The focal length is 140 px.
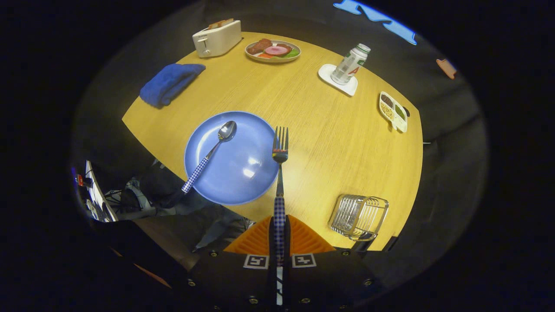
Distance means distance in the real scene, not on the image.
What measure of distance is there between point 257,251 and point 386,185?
409mm

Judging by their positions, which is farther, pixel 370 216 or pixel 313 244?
pixel 370 216

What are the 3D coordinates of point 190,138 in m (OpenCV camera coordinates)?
(-0.192, -0.056, 0.253)

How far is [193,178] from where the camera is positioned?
0.765ft

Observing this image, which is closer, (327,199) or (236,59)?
(327,199)

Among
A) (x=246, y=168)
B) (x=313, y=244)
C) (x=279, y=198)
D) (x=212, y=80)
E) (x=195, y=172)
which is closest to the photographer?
(x=313, y=244)

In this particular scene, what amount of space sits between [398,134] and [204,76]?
2.270ft

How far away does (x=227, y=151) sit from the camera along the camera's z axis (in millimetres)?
290

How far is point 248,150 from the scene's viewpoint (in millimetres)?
295

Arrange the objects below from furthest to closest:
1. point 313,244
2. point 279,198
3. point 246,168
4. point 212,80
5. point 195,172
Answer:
point 212,80 → point 246,168 → point 195,172 → point 279,198 → point 313,244

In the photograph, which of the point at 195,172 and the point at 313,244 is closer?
the point at 313,244

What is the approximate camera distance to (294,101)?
1.103 ft

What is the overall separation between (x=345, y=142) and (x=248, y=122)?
24.2 centimetres

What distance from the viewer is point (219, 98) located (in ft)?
1.05

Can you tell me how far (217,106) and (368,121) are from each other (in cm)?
42.9

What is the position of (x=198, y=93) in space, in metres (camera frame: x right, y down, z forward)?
(-0.238, -0.225, 0.316)

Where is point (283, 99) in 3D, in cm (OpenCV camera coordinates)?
(0.7, -18.6, 33.5)

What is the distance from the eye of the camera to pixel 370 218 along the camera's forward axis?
30.0cm

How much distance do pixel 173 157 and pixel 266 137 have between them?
9.51 inches

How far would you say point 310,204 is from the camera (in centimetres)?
29.8

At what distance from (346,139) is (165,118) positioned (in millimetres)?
513

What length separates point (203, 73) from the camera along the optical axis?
33.1 centimetres

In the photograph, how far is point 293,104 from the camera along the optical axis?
0.33 meters
